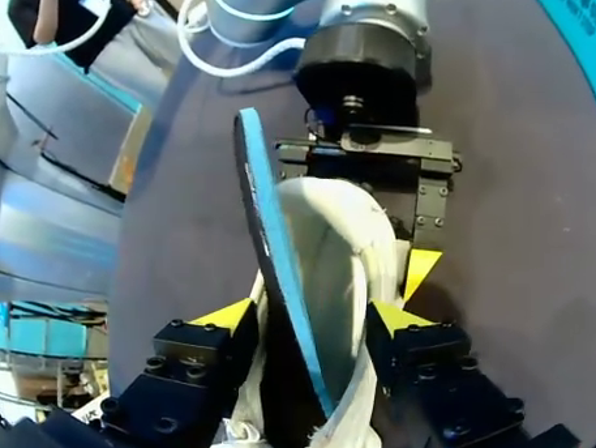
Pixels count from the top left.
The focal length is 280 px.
> How far into the scene is the spot at (119, 170), counting from the camera?
183.6 centimeters
> Compute the depth of the spot at (497, 328) in camera coordinates.
15.7 centimeters
> What's the z-distance of the spot at (357, 56) from the camera?
10.8 centimeters
> What distance separates the spot at (459, 226) from the camera?
18.8 centimeters
> Relative to the camera, is the spot at (519, 371) farther off than the spot at (120, 338)?
No
> Estimate the distance from the camera to the spot at (279, 60).
31.3 centimeters
